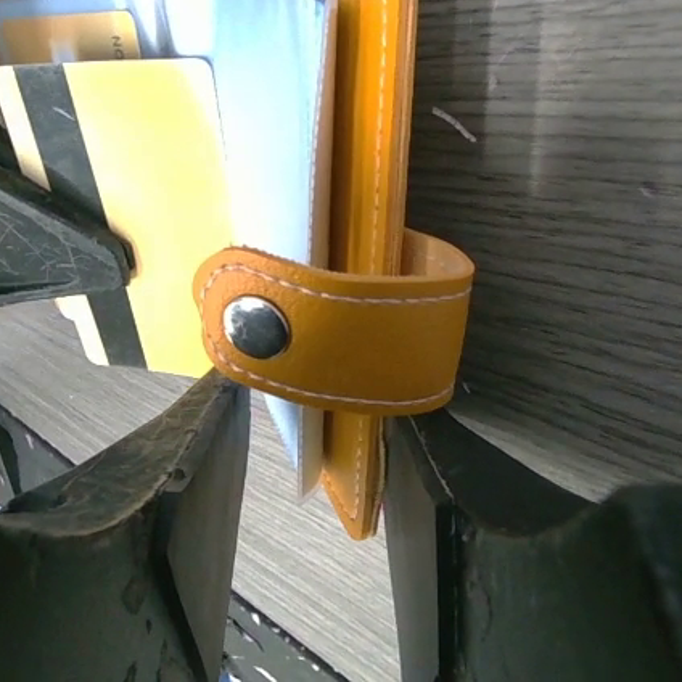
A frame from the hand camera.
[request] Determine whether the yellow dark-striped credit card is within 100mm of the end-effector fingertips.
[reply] Yes
